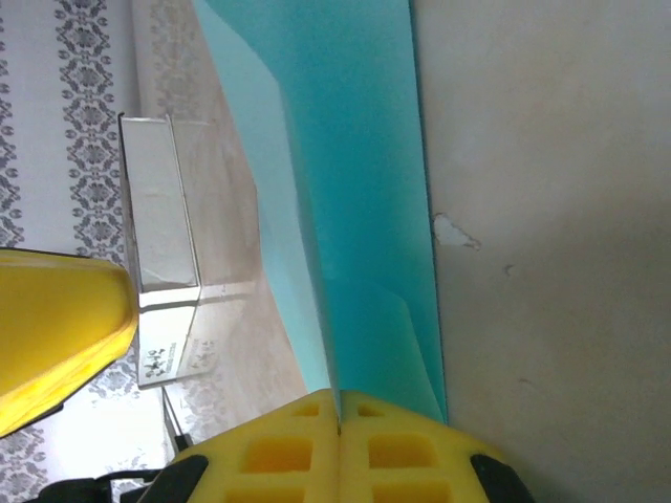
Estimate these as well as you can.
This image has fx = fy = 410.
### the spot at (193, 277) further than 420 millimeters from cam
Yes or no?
no

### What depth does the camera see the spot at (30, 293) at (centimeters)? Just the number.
9.5

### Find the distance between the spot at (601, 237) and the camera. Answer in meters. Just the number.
0.052

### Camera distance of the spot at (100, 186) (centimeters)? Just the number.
63.4

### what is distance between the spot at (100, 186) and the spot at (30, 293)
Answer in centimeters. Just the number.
62.6

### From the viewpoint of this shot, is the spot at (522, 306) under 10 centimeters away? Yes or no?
yes

